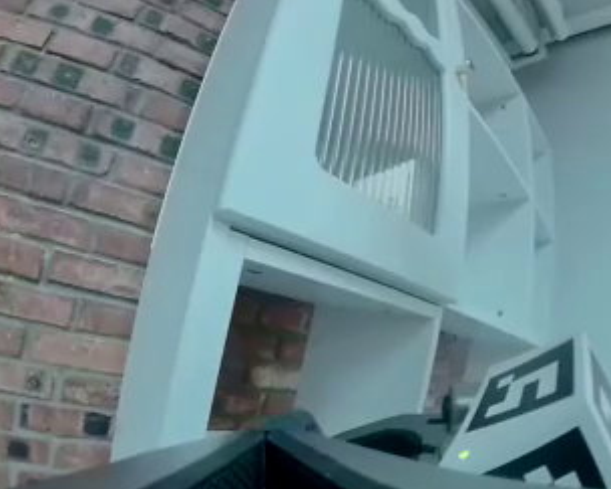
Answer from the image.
camera range to the point at (392, 101) ... 30.4 centimeters
estimated depth of the point at (372, 276) ... 27.0 centimeters
the point at (240, 463) or the point at (37, 461) in front ... The point at (240, 463)
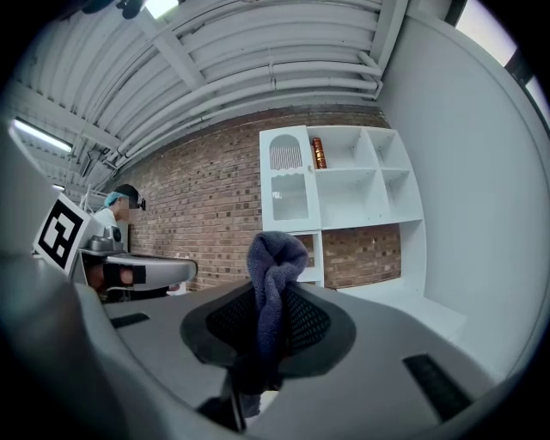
camera range to the point at (287, 259) ... 10.3 centimeters
estimated depth of the point at (287, 224) ... 64.9 centimeters
the point at (181, 173) or the point at (368, 248) in front ... The point at (368, 248)
